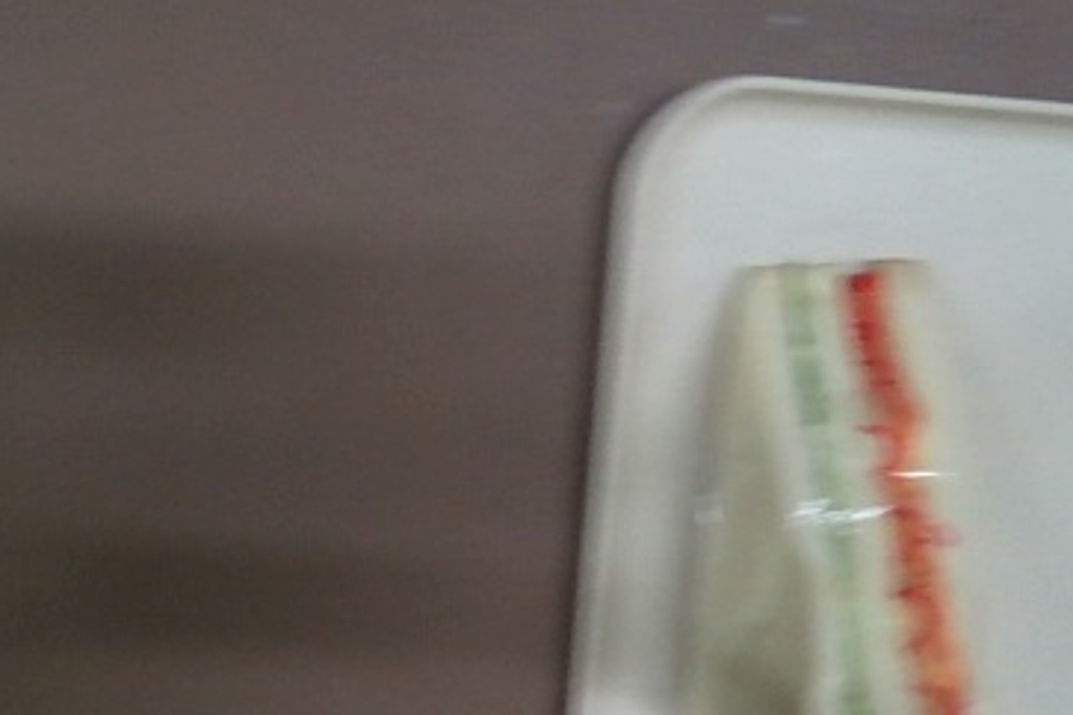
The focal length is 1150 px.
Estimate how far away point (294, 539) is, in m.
0.340
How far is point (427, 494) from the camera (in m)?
0.338
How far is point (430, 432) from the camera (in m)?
0.333
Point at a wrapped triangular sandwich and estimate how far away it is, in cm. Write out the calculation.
Position in the image: (852, 530)
Edges: (686, 547), (954, 527)
Apparent size = √((954 - 686)² + (547 - 527)²) = 269 px
Real size ≈ 7.7 cm
Depth = focal length · real size / apparent size = 1150 · 7.7 / 269 = 32.9 cm
